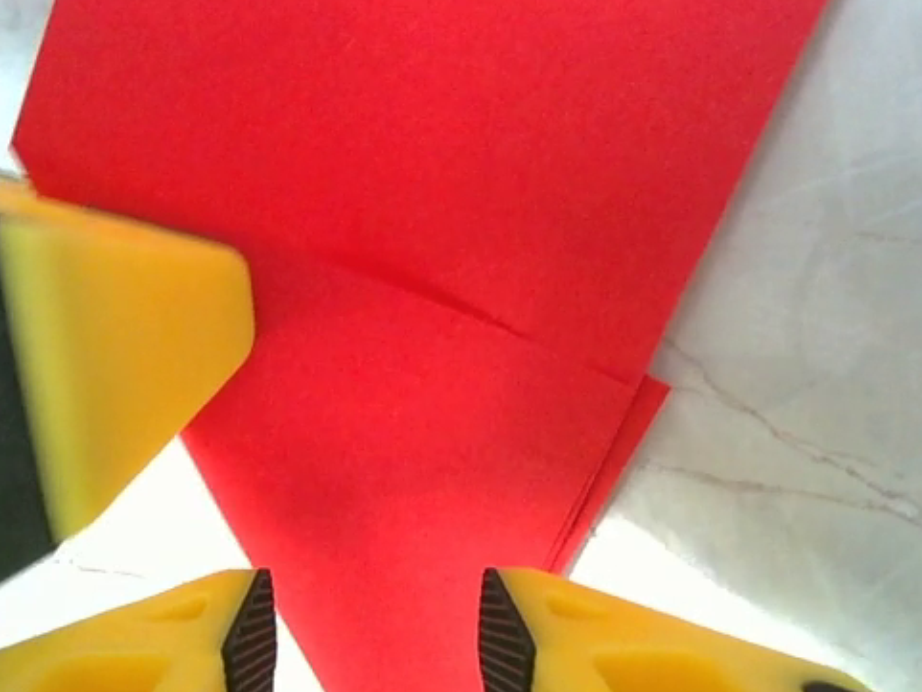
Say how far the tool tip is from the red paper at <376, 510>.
About 0.040 meters straight-line.
